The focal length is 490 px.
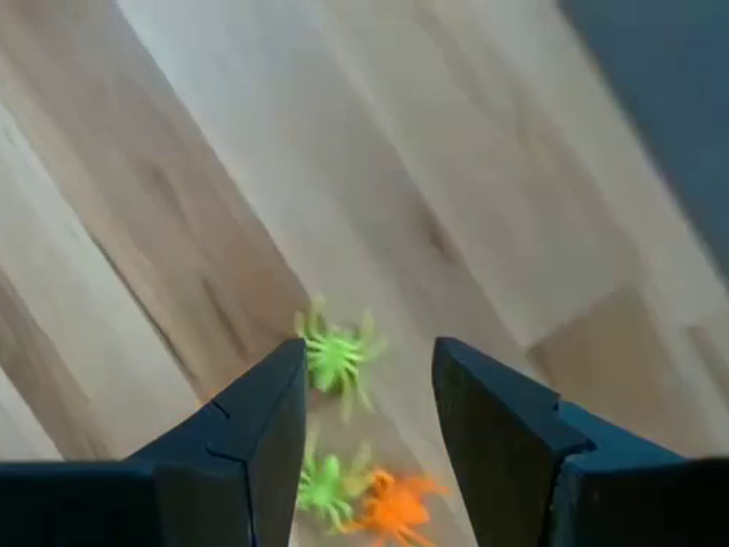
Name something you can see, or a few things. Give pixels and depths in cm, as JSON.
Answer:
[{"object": "green spider", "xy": [336, 359], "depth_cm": 14.6}]

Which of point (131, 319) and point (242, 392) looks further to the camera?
point (131, 319)

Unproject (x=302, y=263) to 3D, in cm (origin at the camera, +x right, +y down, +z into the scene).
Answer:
(-1.8, -0.3, 14.4)

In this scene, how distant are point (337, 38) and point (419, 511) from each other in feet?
0.47

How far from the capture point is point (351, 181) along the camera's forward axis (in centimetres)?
14.4

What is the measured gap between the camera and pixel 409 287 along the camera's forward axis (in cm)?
14.7

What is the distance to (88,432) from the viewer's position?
5.52 inches

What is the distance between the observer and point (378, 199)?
5.72 inches

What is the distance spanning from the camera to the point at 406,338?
0.15m

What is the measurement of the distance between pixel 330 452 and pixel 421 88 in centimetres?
11.1

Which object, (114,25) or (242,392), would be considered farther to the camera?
(114,25)

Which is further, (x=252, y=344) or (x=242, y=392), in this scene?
(x=252, y=344)

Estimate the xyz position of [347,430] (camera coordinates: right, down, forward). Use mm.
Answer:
(-5, 47, 147)

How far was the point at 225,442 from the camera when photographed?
0.198ft

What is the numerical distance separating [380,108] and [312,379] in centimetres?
8.2

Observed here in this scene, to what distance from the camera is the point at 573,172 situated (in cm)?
15.0

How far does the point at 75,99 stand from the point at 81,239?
41 millimetres

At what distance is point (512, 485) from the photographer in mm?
71
